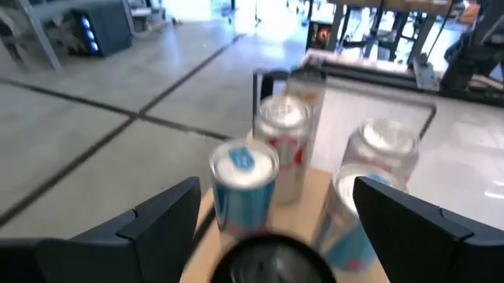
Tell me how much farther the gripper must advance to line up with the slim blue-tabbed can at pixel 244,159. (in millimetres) 82 mm.
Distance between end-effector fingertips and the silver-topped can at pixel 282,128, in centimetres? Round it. 15 cm.
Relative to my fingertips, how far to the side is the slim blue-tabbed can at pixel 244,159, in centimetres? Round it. Left 2 cm.
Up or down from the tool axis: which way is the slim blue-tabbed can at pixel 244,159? Down.
